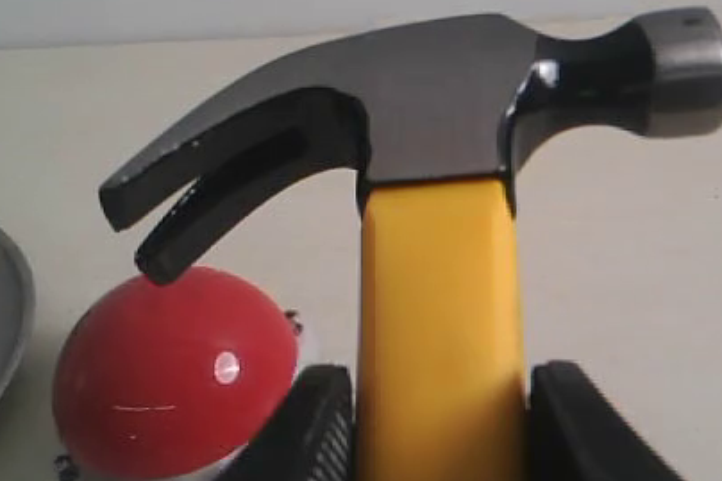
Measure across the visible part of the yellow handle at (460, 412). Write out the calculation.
True size ~ 1.9 cm
Opposite edges: (358, 412), (524, 412)
Size in pixels = 524 - 358 = 166 px
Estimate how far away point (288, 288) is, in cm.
42.7
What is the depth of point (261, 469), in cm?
8.8
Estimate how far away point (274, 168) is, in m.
0.14
